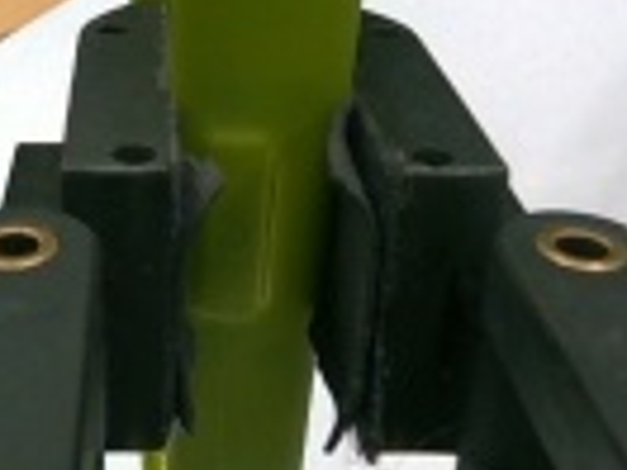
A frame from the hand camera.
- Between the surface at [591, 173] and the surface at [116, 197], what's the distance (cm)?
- Somewhere around 34.2 centimeters.
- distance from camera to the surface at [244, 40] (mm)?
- About 88 millimeters.
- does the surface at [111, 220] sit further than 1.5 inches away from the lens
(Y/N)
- Y
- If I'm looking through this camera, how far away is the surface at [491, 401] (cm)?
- 8.6 centimeters.
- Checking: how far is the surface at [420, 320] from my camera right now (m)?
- Maybe 0.088 meters.
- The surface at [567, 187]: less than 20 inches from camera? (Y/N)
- Y
